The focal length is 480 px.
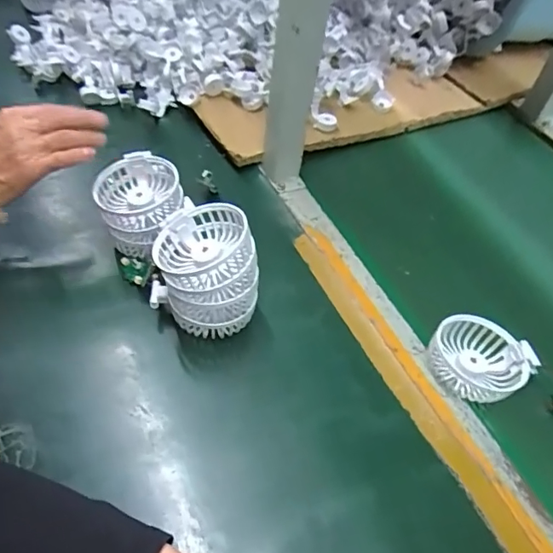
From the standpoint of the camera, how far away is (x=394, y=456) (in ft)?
1.37

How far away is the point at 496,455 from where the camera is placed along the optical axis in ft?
1.41

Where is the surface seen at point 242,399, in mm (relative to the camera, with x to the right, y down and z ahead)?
(-34, 121, 450)

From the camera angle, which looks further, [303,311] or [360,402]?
[303,311]

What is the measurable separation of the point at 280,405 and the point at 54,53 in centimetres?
62.1

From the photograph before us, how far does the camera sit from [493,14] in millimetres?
825

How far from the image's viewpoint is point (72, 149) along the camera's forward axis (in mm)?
479

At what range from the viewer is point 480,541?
372mm

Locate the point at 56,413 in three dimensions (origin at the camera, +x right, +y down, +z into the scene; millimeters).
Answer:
(-203, 128, 414)

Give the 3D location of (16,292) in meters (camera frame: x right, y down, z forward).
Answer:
(-0.279, 0.020, 0.500)

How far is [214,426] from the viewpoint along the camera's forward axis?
42.5cm

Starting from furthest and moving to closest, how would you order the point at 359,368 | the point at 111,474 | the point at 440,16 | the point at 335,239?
the point at 440,16 > the point at 335,239 > the point at 359,368 > the point at 111,474

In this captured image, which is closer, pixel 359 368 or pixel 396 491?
pixel 396 491

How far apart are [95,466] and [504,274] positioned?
0.68m

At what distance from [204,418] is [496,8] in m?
0.75

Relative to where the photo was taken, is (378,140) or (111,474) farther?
(378,140)

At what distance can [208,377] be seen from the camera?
18.26 inches

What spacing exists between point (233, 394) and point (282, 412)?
5.1 centimetres

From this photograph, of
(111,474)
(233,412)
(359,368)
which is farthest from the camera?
(359,368)

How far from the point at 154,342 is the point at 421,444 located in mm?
272

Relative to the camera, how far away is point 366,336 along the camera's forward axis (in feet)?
1.66

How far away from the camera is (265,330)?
507mm

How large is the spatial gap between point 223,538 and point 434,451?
7.88 inches
